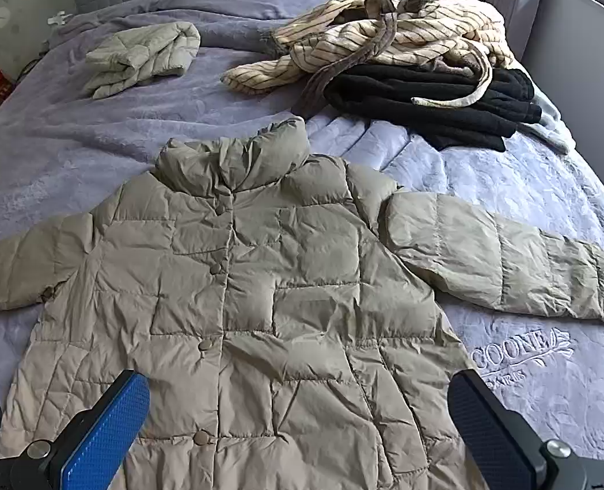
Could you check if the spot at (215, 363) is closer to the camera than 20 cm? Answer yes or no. no
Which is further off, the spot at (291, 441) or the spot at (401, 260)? spot at (401, 260)
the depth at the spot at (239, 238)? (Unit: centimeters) 45.7
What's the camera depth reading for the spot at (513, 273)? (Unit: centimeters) 40.2
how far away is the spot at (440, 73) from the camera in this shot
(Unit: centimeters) 59.9
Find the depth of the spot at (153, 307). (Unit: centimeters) 38.7
